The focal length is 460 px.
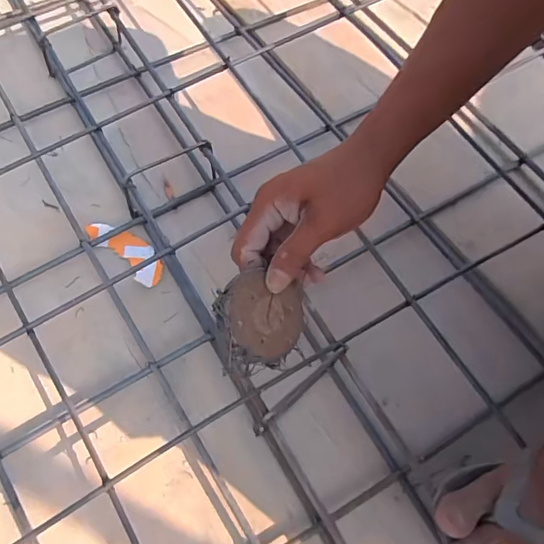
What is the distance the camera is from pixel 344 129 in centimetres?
66.1

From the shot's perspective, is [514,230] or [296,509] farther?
[514,230]

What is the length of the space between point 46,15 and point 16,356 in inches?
20.54

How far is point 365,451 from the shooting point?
48.8cm

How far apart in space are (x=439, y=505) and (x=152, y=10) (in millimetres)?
753

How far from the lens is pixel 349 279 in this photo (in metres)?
0.58

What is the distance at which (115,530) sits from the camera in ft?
1.37

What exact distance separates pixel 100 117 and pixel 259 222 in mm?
358

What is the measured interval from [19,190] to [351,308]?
443 millimetres

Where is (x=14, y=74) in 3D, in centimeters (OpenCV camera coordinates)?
(-36.5, -27.8, 61.6)

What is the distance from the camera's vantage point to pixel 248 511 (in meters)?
0.45

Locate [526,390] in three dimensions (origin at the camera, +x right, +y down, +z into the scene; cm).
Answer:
(27.2, 13.2, 54.3)

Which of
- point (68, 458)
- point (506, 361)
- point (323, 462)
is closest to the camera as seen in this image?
point (68, 458)

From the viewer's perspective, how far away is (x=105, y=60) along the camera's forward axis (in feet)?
2.13

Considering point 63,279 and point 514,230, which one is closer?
point 63,279

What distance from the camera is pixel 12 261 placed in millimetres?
506

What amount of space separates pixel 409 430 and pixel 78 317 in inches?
15.14

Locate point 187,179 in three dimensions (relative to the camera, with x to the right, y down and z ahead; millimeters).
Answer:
(-110, -116, 579)

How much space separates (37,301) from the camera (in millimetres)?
487

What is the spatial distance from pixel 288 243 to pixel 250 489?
282 millimetres

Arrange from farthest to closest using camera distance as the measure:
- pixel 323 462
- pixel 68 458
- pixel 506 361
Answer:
1. pixel 506 361
2. pixel 323 462
3. pixel 68 458

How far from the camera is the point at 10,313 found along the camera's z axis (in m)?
0.47
